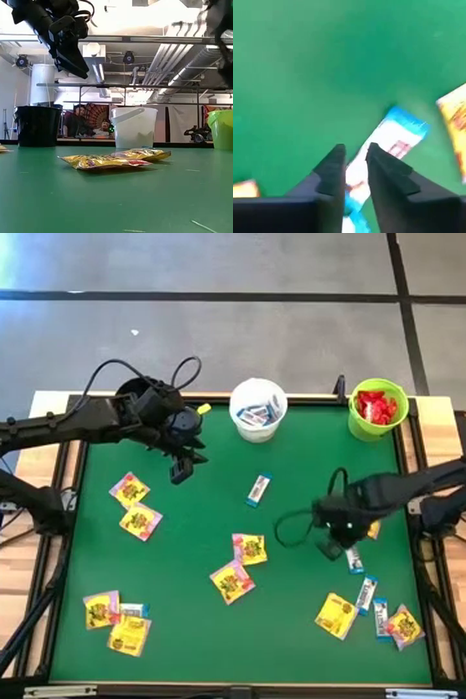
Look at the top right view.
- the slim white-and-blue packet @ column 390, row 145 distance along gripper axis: 1.5 inches
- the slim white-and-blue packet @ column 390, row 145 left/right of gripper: Right
